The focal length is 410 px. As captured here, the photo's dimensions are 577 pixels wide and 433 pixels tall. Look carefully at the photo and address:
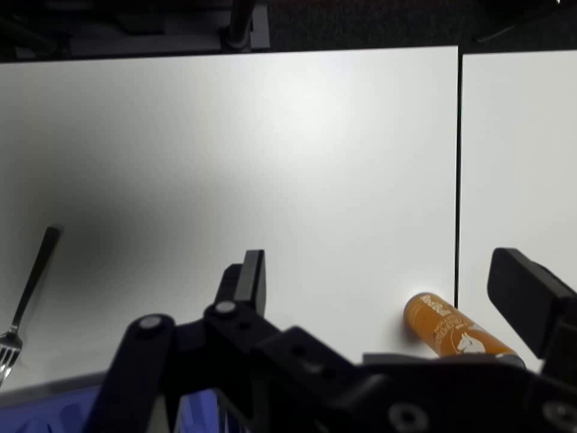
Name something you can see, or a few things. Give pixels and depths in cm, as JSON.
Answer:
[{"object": "fork", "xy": [21, 309], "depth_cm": 45.5}]

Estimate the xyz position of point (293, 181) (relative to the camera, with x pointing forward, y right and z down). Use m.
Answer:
(0.486, 0.006, -0.042)

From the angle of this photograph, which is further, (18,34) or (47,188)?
(18,34)

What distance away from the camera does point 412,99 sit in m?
0.492

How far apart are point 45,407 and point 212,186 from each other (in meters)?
0.292

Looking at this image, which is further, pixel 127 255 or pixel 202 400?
pixel 202 400

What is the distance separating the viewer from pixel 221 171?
1.541 ft

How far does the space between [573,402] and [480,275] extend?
0.532 metres

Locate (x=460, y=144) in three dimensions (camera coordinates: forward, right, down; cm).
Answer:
(51.5, 21.7, -9.2)

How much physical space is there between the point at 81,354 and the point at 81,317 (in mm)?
45

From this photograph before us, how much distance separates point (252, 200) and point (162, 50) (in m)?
0.878

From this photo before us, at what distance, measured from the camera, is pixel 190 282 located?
488 millimetres

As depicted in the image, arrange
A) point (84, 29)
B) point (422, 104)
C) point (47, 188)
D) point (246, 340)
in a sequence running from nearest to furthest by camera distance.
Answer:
point (246, 340) → point (47, 188) → point (422, 104) → point (84, 29)

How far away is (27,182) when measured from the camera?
1.433ft

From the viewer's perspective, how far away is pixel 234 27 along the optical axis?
103.8 centimetres

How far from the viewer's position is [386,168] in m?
0.503

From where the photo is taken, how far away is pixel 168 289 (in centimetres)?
48.5

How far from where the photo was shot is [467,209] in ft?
1.750
